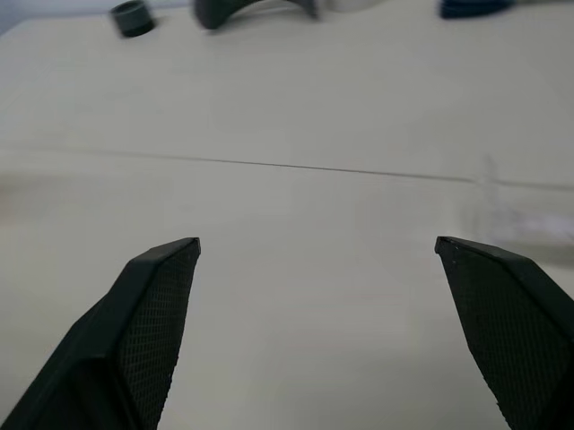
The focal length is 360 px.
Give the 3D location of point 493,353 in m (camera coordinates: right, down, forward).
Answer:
(0.045, 0.029, 0.075)

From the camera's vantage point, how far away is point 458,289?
9.0cm

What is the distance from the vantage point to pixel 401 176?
25.6 centimetres

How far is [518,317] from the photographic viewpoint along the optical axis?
0.067 m

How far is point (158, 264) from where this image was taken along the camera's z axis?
0.073 metres

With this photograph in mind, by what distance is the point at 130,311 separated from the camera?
6.1 cm

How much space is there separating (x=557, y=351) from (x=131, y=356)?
7.2 centimetres

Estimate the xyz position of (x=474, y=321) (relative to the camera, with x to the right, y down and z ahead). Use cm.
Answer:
(4.5, 2.4, 8.3)

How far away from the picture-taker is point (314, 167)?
0.282m

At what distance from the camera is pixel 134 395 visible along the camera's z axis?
60 millimetres

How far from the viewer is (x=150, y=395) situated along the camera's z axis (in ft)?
0.215

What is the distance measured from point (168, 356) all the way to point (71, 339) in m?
0.022

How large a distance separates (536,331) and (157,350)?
0.232ft

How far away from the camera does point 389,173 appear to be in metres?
0.260

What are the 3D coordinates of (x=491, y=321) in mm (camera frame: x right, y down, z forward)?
(45, 22, 76)
